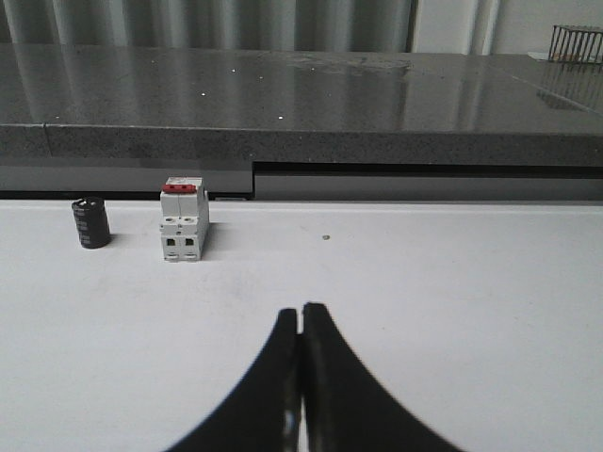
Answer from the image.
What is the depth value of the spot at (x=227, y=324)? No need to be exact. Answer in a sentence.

From the lens, the spot at (x=227, y=324) is about 382 millimeters away.

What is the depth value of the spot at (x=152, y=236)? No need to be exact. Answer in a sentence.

From the lens, the spot at (x=152, y=236) is about 500 millimeters away.

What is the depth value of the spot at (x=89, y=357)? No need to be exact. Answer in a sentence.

From the lens, the spot at (x=89, y=357) is about 345 millimeters away.

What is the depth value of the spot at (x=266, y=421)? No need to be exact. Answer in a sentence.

From the lens, the spot at (x=266, y=421) is about 68 millimeters away.

